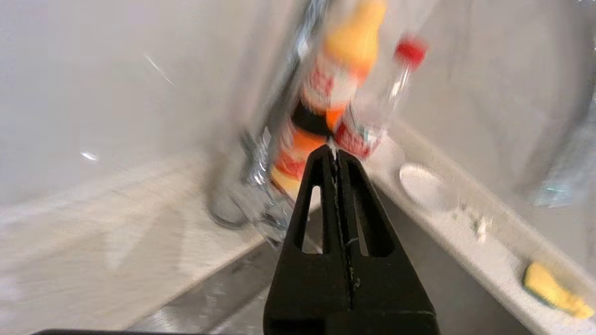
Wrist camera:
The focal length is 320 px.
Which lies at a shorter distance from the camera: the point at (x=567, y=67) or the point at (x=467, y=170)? the point at (x=567, y=67)
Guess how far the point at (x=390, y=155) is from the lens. 23.1 inches
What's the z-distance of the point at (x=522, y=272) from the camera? 19.9 inches
